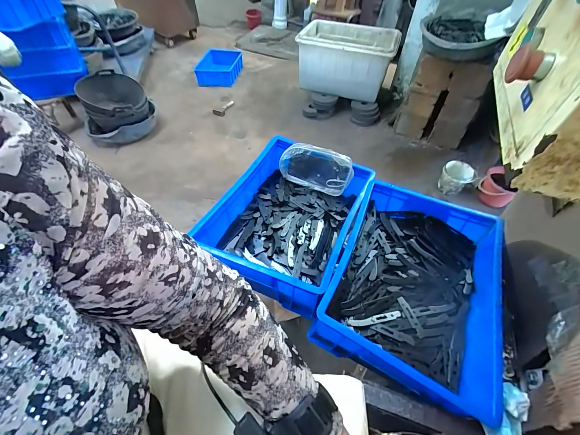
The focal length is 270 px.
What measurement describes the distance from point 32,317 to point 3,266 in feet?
0.10

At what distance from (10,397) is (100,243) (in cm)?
8.7

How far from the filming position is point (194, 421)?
1.009 feet

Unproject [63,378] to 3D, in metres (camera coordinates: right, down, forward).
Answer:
(-0.134, 0.095, 0.161)

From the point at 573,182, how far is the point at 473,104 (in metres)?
1.84

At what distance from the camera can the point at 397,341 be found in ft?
1.73

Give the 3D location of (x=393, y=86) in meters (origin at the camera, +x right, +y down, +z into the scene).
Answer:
(0.849, -1.068, 2.216)

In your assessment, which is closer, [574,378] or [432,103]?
[574,378]

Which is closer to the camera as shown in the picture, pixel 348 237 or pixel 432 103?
pixel 348 237

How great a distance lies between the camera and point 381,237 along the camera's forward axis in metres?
0.66

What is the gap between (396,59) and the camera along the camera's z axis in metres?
2.05

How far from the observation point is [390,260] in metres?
0.64

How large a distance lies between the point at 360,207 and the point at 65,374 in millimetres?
573

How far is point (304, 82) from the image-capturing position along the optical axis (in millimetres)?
2196

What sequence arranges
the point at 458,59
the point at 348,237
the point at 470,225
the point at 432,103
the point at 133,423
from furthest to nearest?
1. the point at 432,103
2. the point at 458,59
3. the point at 470,225
4. the point at 348,237
5. the point at 133,423

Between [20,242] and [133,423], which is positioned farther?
[133,423]

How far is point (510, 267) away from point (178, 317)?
2.055ft

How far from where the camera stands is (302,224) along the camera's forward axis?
0.69m

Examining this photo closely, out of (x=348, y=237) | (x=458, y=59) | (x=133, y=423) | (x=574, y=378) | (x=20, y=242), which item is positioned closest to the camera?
(x=20, y=242)

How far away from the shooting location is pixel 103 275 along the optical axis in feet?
0.59

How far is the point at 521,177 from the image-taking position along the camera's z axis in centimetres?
29.3

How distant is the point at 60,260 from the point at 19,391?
70 millimetres

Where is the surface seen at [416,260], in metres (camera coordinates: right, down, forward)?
(0.294, 0.101, 0.631)
